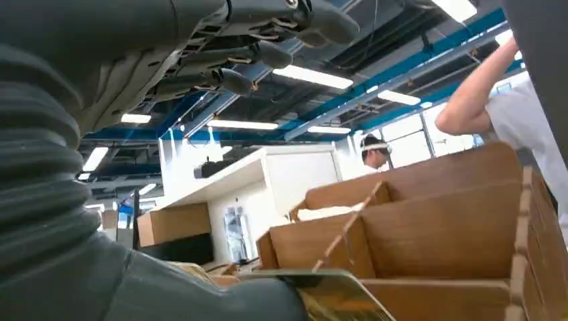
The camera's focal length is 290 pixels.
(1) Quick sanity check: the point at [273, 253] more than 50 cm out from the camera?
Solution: nope
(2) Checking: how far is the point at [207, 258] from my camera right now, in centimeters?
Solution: 111.6 cm
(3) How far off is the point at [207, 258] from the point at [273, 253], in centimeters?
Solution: 91.1 cm
